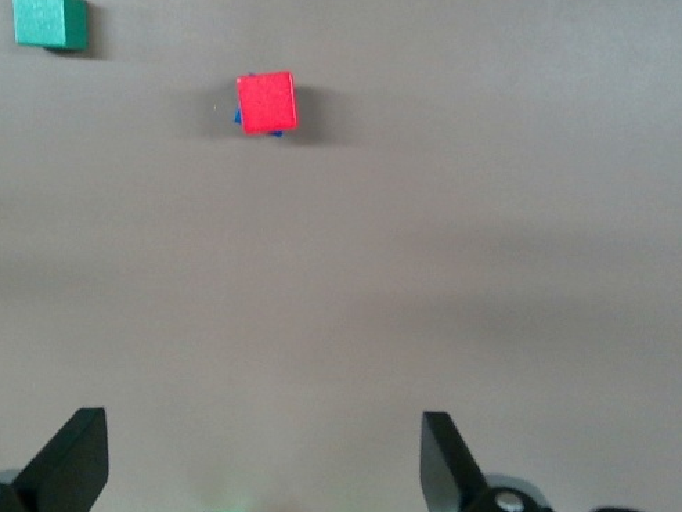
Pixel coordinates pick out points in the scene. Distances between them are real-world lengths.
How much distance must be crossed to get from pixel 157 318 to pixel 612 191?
1.772ft

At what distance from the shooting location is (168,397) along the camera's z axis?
65.6cm

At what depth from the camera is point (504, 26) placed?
553mm

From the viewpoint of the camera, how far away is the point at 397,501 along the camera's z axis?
0.720 metres

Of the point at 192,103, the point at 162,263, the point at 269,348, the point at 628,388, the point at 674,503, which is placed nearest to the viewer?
the point at 192,103

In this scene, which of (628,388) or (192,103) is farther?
(628,388)

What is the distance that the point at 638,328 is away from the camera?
26.14 inches

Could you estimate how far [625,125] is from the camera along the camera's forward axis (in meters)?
0.591

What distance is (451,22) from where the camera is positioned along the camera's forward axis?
0.549 metres

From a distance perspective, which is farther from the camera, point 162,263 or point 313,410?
point 313,410

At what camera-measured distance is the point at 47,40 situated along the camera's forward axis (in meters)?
0.480

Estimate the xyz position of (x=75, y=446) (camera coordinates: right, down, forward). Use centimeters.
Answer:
(-6.4, 4.6, 12.7)

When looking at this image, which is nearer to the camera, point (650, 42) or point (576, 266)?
point (650, 42)

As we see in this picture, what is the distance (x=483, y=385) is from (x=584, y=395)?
12.7 cm

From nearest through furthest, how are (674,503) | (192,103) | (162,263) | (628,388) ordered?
(192,103) → (162,263) → (628,388) → (674,503)

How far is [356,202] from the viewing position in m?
0.598

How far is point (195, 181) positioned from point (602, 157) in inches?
17.64

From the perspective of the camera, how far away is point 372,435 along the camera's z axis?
2.256 feet

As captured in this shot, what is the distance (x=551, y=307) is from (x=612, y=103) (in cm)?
23.8

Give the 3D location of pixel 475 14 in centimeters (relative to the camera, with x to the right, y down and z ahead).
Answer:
(13.8, -24.9, 54.7)

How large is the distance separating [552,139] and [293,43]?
11.69 inches

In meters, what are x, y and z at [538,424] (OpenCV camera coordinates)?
(0.246, 0.210, 0.696)

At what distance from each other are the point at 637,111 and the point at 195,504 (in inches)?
28.02
